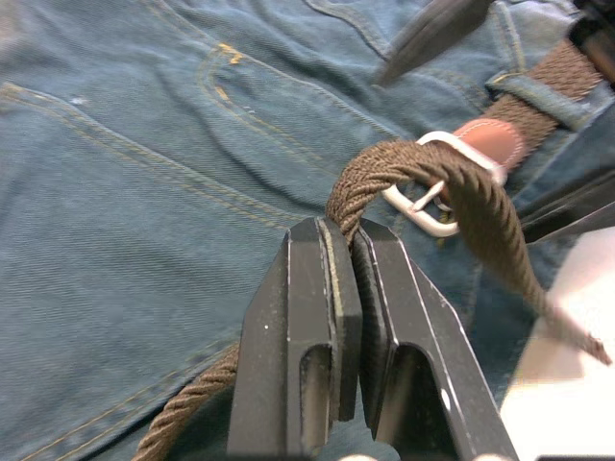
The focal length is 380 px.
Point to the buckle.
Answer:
(436, 187)

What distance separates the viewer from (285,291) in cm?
6.5

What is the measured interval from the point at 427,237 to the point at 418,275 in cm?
11.3

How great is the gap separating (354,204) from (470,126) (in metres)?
0.144

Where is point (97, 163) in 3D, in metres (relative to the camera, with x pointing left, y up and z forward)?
(0.104, 0.032, 0.187)

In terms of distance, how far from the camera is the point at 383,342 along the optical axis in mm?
60

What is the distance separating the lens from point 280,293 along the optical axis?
6.6 cm

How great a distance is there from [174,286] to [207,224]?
33mm

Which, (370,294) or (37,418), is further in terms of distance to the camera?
(37,418)

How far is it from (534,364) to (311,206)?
0.415 ft

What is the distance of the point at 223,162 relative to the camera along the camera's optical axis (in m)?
0.194

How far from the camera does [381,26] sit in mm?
254

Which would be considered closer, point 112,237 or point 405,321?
point 405,321

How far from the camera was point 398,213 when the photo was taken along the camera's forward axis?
180 millimetres

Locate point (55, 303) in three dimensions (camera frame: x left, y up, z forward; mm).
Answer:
(104, -31, 154)

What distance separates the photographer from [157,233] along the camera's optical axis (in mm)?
173

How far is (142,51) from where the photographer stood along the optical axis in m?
0.222

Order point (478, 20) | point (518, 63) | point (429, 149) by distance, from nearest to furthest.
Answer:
point (429, 149)
point (478, 20)
point (518, 63)
